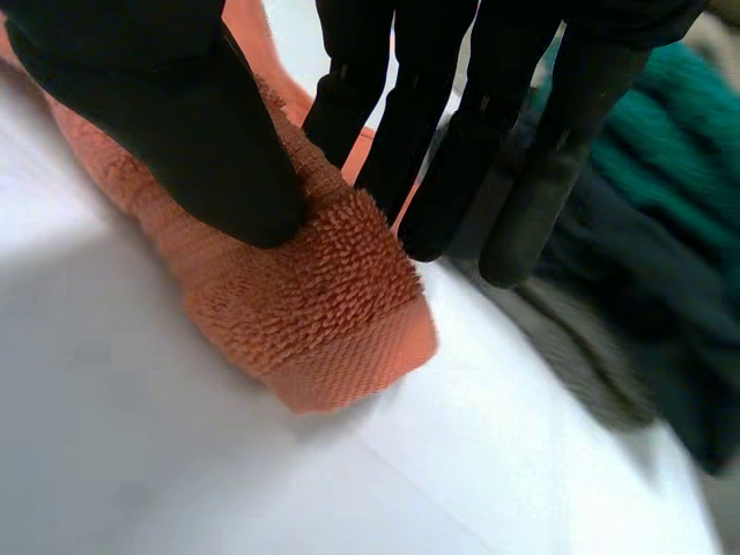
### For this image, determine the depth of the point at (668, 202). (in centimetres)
It's roughly 18.2 cm from the lens.

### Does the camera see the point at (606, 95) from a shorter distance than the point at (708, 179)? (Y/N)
Y

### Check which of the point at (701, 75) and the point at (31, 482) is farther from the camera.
The more distant is the point at (701, 75).

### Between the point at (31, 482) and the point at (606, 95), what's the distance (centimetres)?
Approximately 14.9 cm.

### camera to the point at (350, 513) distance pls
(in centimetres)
The depth is 12.8 cm.

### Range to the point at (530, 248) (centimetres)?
The point at (530, 248) sits about 11.9 cm away.

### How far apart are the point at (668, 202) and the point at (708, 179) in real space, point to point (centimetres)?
Around 1.5 cm, point to point.

